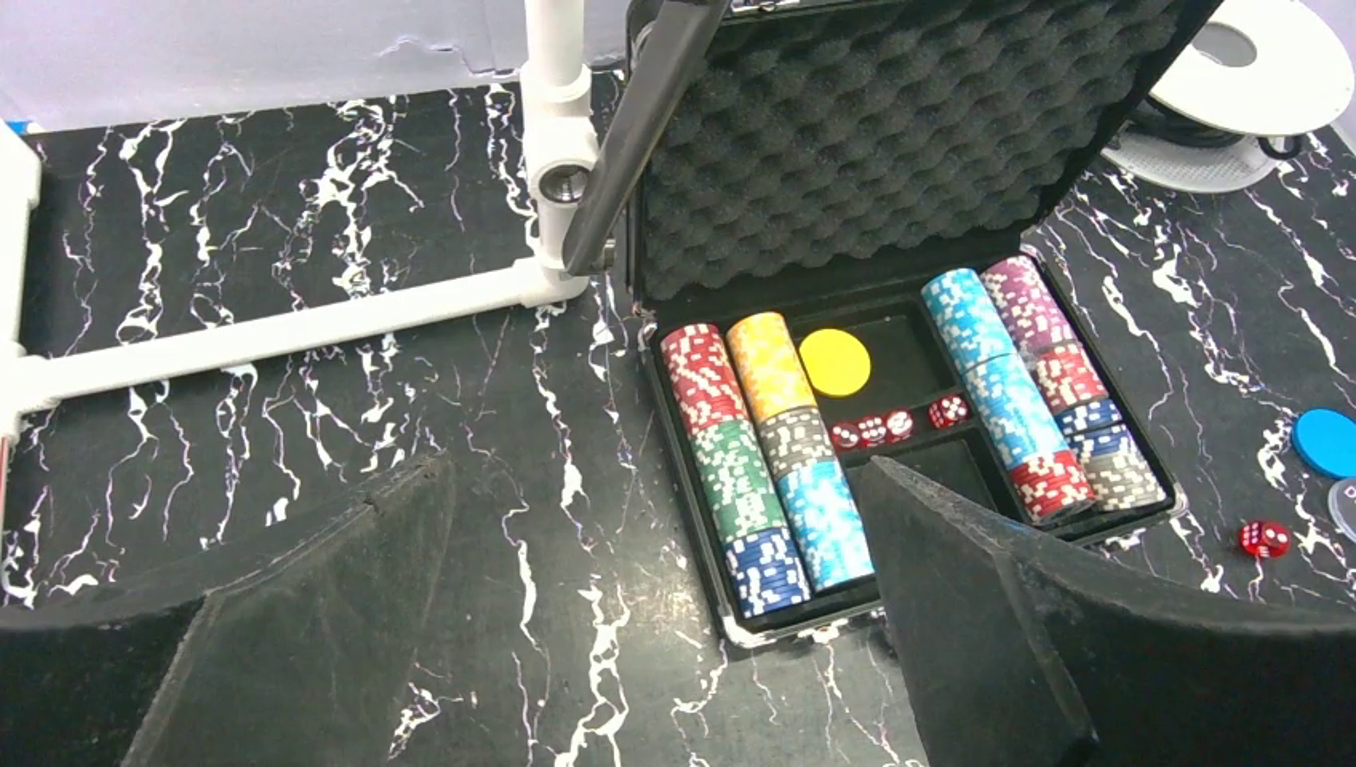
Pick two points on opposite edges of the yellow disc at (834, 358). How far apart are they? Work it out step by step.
Actual size ≈ 5.0 cm
Opposite edges: (820, 329), (852, 393)
Size in the image = √((852 - 820)² + (393 - 329)²) = 72 px
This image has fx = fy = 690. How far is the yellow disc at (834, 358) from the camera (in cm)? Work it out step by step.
Depth = focal length × actual size / size in the image = 690 × 5.0 / 72 = 47.9 cm
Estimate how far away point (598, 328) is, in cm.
48.2
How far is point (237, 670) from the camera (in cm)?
7.6
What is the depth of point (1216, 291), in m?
0.527
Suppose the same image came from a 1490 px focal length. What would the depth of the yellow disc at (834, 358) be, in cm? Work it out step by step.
Depth = focal length × actual size / size in the image = 1490 × 5.0 / 72 = 103.5 cm
